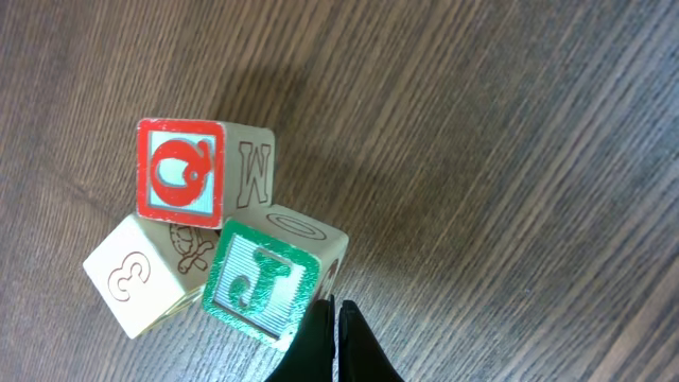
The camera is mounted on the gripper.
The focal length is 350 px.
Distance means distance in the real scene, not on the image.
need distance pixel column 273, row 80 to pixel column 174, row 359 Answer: 0.120 m
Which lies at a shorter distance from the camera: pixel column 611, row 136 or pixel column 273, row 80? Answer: pixel column 611, row 136
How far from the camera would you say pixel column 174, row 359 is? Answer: 0.142 m
